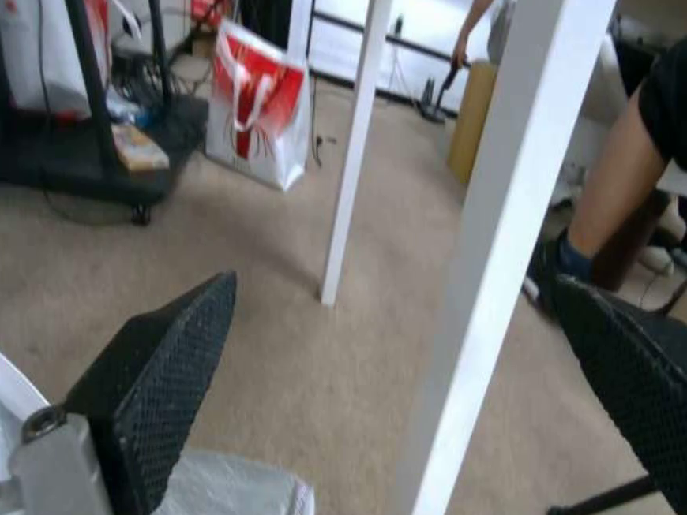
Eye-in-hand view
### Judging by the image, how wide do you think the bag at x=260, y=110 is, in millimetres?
305 millimetres

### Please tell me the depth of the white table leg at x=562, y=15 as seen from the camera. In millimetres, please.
179 millimetres

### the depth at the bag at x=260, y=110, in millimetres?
1146 millimetres

